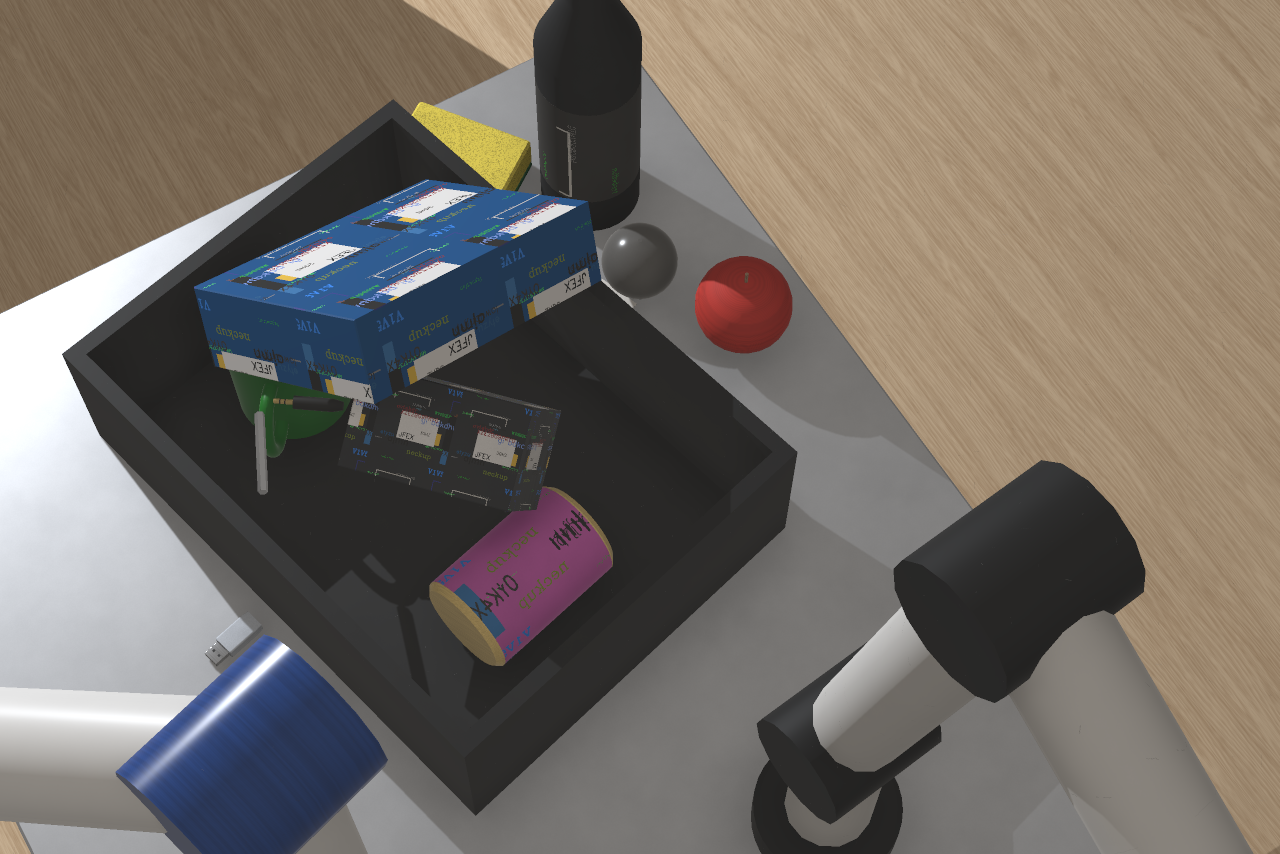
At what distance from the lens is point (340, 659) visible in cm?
143.5

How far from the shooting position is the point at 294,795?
3.020ft

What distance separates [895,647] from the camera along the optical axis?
1060 millimetres

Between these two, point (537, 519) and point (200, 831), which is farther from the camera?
point (537, 519)

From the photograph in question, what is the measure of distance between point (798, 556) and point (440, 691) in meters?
0.269

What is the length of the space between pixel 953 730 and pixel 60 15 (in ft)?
4.999

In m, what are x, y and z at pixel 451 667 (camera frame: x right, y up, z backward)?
(-0.129, -0.165, -1.487)

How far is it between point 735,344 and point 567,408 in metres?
0.131

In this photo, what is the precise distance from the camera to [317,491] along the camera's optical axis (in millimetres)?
1548

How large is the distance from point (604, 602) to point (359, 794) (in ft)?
0.700

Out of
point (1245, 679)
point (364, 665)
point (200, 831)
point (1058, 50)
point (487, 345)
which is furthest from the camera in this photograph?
point (1058, 50)

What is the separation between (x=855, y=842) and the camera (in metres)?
1.402

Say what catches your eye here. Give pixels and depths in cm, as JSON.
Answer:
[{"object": "plug", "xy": [313, 403], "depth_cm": 148.1}, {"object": "ball", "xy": [639, 260], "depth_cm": 158.1}]

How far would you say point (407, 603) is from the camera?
1509mm

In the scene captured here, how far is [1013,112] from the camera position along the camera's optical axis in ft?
8.070

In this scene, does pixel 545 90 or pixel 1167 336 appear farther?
pixel 1167 336

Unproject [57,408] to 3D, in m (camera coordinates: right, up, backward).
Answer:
(-0.425, 0.013, -1.581)

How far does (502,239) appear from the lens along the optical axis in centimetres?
140.5
